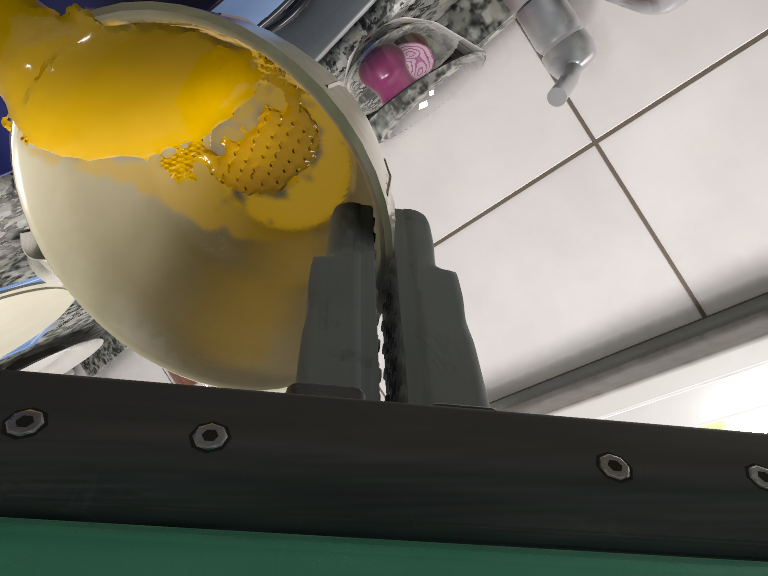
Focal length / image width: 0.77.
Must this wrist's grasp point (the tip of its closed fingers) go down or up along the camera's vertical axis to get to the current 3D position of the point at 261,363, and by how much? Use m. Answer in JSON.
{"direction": "down", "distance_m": 0.036}

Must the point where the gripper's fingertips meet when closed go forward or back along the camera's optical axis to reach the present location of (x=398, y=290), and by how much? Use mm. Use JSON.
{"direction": "back", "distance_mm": 38}

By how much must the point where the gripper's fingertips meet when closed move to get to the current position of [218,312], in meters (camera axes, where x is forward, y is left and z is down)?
(0.030, 0.052, 0.022)

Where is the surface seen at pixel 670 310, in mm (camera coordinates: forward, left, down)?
(631, -303, 24)

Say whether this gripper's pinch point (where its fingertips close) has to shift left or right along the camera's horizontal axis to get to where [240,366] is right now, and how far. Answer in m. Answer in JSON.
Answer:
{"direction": "left", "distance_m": 0.041}

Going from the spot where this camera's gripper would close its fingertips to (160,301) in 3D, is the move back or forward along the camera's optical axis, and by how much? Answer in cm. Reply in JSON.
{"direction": "forward", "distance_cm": 2.6}

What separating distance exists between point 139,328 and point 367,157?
98 mm

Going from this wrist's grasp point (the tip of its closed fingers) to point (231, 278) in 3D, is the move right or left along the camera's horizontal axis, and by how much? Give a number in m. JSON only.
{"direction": "left", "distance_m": 0.050}

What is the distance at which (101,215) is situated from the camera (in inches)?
7.14

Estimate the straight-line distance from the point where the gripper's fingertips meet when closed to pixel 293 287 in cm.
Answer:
4.6

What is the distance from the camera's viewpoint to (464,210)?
2.329 feet

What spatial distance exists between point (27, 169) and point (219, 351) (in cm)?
7.2

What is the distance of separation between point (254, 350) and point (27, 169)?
79 mm

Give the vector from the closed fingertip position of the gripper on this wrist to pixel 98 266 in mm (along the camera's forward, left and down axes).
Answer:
(16, 84, 7)

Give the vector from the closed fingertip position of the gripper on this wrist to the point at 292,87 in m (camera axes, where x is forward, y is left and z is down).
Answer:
(0.014, 0.025, -0.046)

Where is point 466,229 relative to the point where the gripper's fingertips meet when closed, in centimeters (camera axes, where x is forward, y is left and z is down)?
(55.2, -10.1, -5.6)

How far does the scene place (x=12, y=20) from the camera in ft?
0.427

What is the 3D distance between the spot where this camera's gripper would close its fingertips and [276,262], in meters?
0.054

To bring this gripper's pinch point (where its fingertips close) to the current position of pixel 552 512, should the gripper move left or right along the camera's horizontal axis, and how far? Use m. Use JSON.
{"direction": "right", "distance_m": 0.022}

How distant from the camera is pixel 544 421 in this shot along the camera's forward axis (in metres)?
0.081
